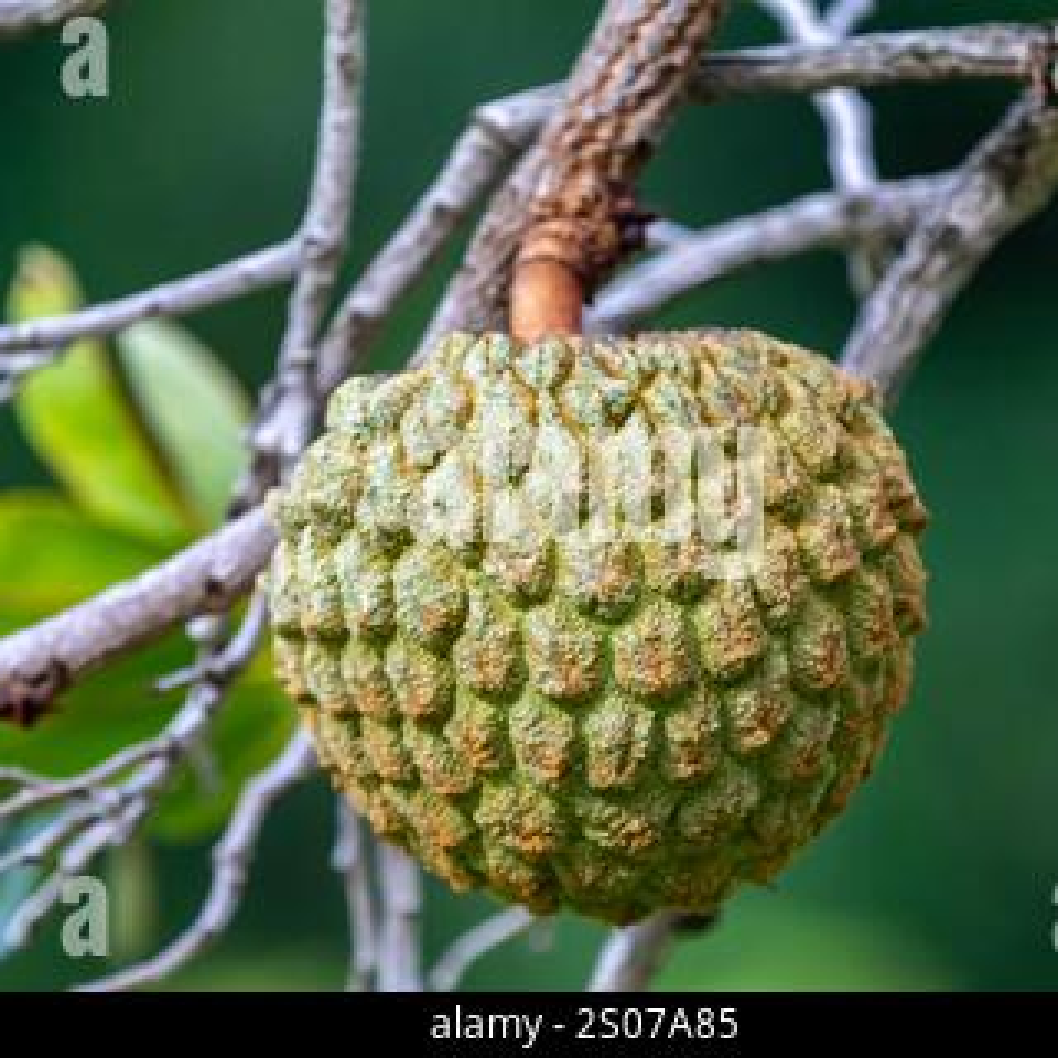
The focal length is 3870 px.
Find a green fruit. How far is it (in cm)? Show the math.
Pixel: (606, 616)
Opposite edges: (276, 636), (924, 590)
Apparent size = √((924 − 276)² + (636 − 590)²) = 650 px
Actual size ≈ 10.0 cm
Distance = focal length × actual size / apparent size = 3870 × 10.0 / 650 = 59.5 cm
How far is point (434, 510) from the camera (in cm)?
59.1
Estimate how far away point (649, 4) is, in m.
0.648
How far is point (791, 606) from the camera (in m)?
0.591
